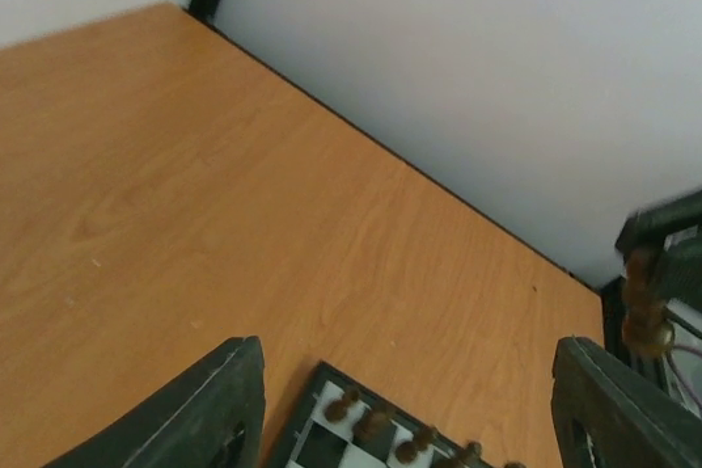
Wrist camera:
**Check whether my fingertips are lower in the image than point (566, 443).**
No.

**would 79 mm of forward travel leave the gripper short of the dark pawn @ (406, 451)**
Yes

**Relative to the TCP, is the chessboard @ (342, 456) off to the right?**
No

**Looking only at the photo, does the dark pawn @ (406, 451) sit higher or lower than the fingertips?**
Lower.

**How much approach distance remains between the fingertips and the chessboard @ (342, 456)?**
16.8 cm forward.

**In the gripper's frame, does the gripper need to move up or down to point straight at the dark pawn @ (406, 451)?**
Down.

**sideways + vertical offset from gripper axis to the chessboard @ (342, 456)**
4.6 cm left; 24.6 cm down.

